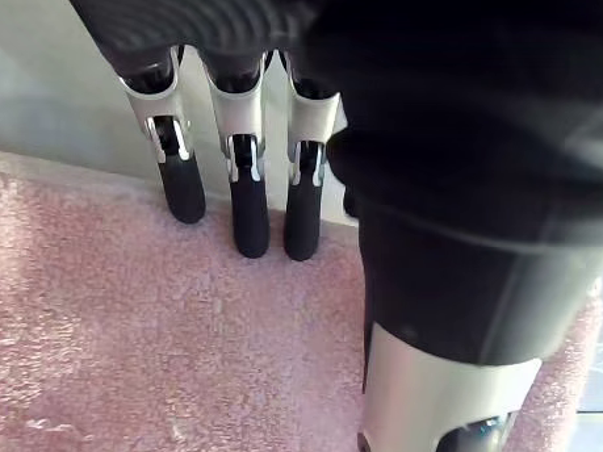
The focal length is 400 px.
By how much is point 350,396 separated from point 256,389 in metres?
0.038

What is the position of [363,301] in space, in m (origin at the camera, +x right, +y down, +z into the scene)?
(0.027, 0.032, 0.166)

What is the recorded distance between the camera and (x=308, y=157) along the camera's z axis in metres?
0.143

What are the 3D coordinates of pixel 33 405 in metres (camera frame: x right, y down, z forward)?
(-0.096, 0.065, 0.147)

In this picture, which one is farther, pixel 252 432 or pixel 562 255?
pixel 252 432

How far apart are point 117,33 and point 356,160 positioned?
0.061 m

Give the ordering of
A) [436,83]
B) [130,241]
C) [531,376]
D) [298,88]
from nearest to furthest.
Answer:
[436,83] < [531,376] < [298,88] < [130,241]

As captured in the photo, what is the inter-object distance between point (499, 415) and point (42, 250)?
16.1cm

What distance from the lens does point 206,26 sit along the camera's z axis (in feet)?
0.257

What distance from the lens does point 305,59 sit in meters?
0.064

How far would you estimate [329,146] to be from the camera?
0.220 ft

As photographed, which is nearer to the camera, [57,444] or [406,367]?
[406,367]

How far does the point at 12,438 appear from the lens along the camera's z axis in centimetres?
14.3

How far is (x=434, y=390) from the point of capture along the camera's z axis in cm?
7.0

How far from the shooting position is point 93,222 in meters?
0.160

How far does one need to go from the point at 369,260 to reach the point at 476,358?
0.96 inches

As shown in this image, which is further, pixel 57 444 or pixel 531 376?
pixel 57 444

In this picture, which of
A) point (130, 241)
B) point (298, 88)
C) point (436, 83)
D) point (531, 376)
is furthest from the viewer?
point (130, 241)

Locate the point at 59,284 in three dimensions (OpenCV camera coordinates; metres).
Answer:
(-0.091, 0.022, 0.156)

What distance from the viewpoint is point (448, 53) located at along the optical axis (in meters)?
0.046

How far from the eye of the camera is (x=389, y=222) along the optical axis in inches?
2.43

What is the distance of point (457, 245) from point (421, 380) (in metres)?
0.030

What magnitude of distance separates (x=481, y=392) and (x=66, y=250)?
6.01 inches
